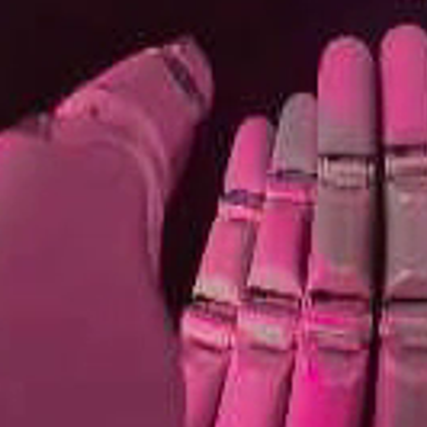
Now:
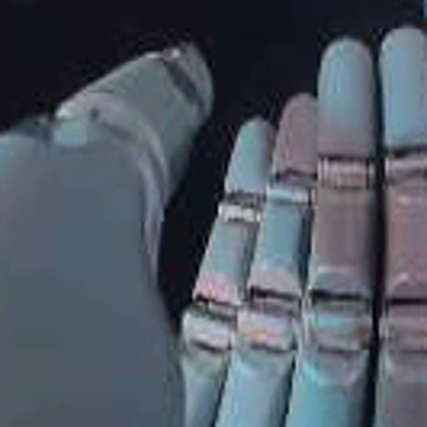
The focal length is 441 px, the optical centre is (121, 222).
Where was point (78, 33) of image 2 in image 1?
[91, 30]
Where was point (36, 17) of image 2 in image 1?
[49, 14]
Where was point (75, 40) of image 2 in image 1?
[88, 37]
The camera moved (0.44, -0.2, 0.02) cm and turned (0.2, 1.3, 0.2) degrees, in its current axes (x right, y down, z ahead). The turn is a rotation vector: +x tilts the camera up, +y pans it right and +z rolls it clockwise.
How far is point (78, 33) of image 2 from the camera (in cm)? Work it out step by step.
In image 1: (91, 30)
Lens distortion: too large to triangulate
Depth ≈ 71.2 cm
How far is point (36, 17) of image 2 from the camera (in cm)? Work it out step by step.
In image 1: (49, 14)
Lens distortion: too large to triangulate
Depth ≈ 74.3 cm
